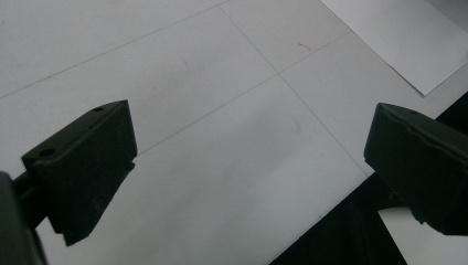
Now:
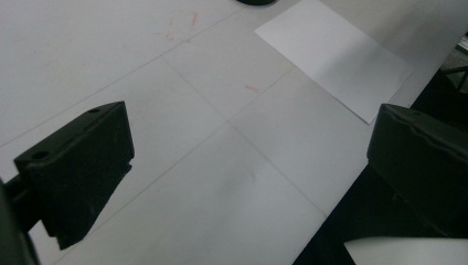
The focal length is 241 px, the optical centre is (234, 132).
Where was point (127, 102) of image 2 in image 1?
[184, 43]
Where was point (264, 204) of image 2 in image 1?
[306, 154]
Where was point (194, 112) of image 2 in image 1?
[246, 60]
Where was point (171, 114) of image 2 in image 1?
[224, 59]
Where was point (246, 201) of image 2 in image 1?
[289, 148]
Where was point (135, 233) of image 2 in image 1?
[182, 159]
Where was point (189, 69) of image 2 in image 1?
[244, 20]
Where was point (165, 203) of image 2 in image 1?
[211, 137]
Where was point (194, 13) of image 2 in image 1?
out of view
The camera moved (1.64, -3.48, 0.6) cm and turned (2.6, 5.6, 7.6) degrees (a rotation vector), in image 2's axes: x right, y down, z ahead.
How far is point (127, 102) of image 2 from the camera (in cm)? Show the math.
Match in image 1: (184, 43)
Lens distortion: small
With the camera's turn undone = (184, 43) rotated by (-2.6, -5.6, -7.6) degrees = (149, 62)
Parallax in y = 62 - 102 = -40 px
Pixels from centre = 62 - 132 = -70 px
Depth = (focal length * move down - pixels from centre * move ahead) / parallax = (241 * (-3.48) - (-70) * 0.6) / (-40) = (-838.68 - (-42)) / (-40) = -796.68 / (-40) = 19.9 cm
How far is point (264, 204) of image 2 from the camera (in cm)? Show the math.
Match in image 1: (306, 154)
Lens distortion: small
With the camera's turn undone = (306, 154) rotated by (-2.6, -5.6, -7.6) degrees = (284, 156)
Parallax in y = 156 - 204 = -48 px
Pixels from centre = 156 - 132 = 24 px
Depth = (focal length * move down - pixels from centre * move ahead) / parallax = (241 * (-3.48) - 24 * 0.6) / (-48) = (-838.68 - 14.4) / (-48) = -853.08 / (-48) = 17.8 cm
